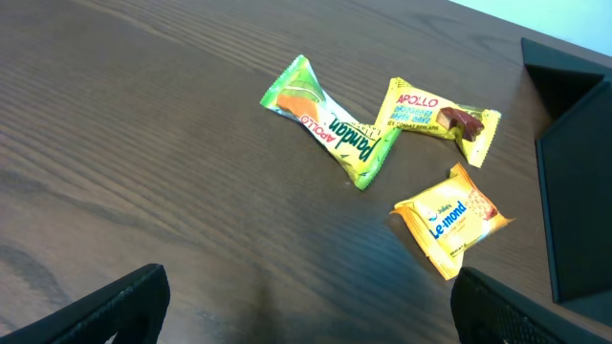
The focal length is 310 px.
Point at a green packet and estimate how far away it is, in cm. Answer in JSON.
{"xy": [358, 142], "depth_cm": 24.0}
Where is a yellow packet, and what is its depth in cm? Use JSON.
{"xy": [451, 216], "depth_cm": 21.8}
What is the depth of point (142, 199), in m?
0.217
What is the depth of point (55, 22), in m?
0.315
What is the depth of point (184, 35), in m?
0.335
